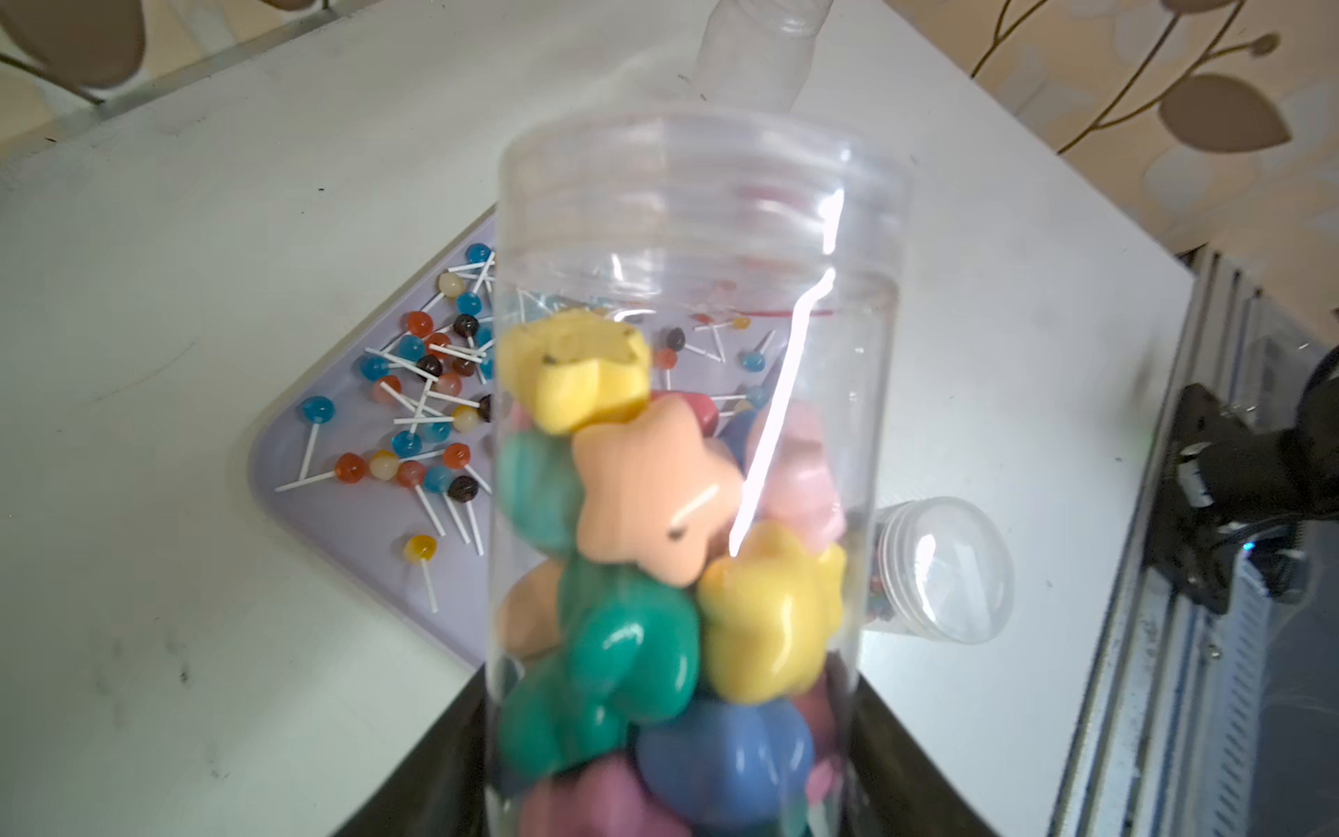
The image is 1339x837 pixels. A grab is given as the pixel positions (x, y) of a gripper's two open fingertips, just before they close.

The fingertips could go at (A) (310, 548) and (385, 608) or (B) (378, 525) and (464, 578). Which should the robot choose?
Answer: B

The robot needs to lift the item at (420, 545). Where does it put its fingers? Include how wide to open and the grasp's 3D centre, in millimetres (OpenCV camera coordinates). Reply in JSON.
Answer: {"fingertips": [[384, 529], [459, 571]], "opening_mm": 45, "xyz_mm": [-133, 67, 252]}

